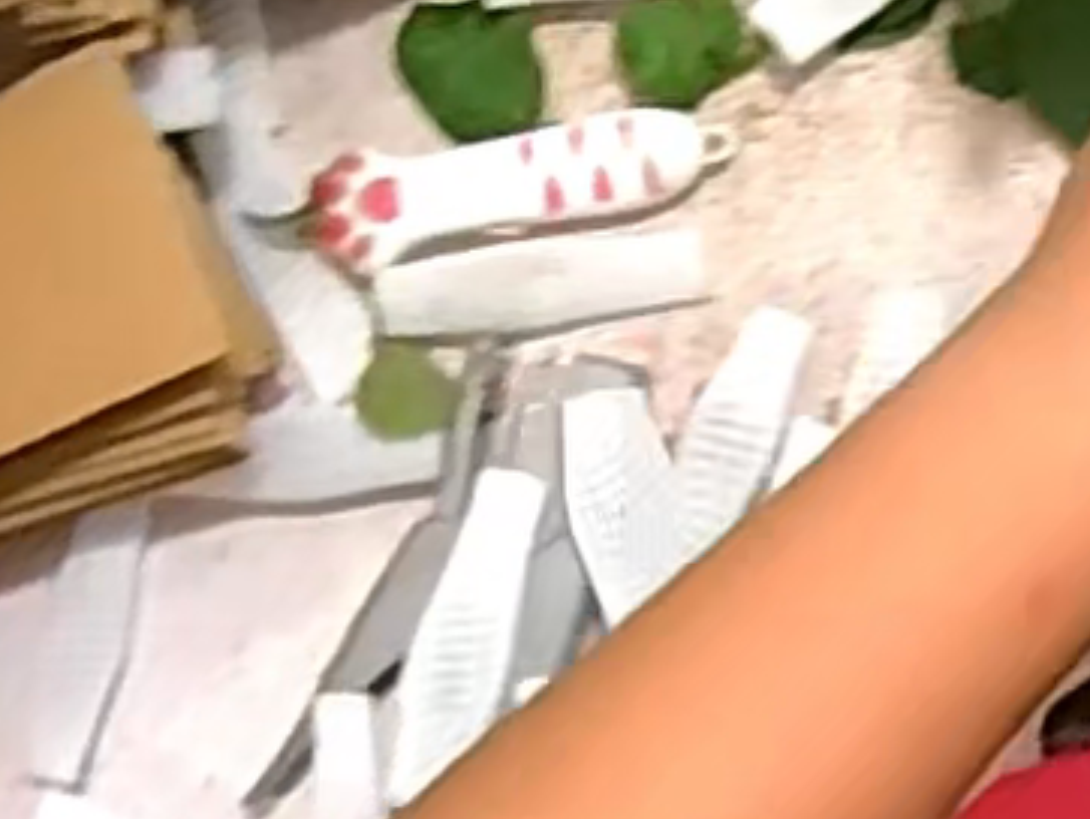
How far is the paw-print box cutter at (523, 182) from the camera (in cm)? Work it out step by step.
Opposite edges: (274, 226), (710, 126)
Real size parallel to the image plane ≈ 12.5 cm
Size in the image = √((710 - 274)² + (226 - 126)²) = 447 px
Focal length ≈ 1900 px
Depth = focal length × real size / size in the image = 1900 × 12.5 / 447 = 53.1 cm
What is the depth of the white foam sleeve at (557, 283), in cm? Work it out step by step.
Opposite edges: (371, 311), (705, 262)
Real size parallel to the image plane ≈ 9.1 cm
Size in the image = √((705 - 371)² + (311 - 262)²) = 338 px
Depth = focal length × real size / size in the image = 1900 × 9.1 / 338 = 51.2 cm
